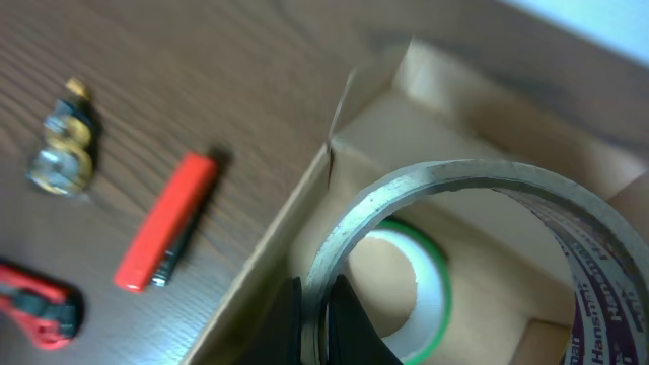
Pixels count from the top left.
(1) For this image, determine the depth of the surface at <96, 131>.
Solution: I'd say 27.7 cm.
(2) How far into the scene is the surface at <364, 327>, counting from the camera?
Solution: I'd estimate 6.5 cm.
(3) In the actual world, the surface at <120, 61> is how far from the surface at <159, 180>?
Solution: They're about 12.0 cm apart.
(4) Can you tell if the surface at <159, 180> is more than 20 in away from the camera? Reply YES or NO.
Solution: NO.
